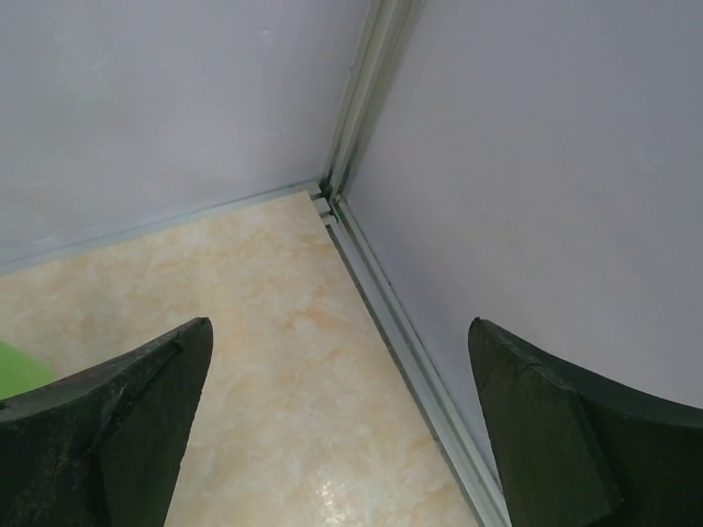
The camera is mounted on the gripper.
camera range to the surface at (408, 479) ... 43.6 cm
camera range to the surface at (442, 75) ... 37.4 cm
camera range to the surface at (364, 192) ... 56.4 cm
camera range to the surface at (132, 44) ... 31.7 cm
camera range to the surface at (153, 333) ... 44.0 cm
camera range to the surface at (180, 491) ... 38.7 cm
